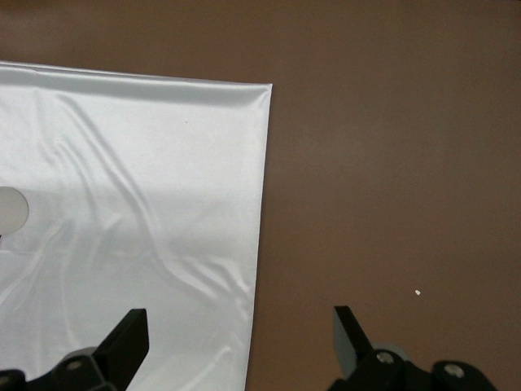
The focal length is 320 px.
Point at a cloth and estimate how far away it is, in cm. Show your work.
Location: (136, 170)
Edge pixels: (26, 222), (257, 241)
Size in pixels = √((257 - 26)² + (241 - 222)²) = 232 px
Actual size ≈ 43.9 cm
Depth = focal length × actual size / size in pixels = 320 × 43.9 / 232 = 60.6 cm
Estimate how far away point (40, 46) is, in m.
0.569
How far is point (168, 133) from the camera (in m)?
0.570
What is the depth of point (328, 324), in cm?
59.2
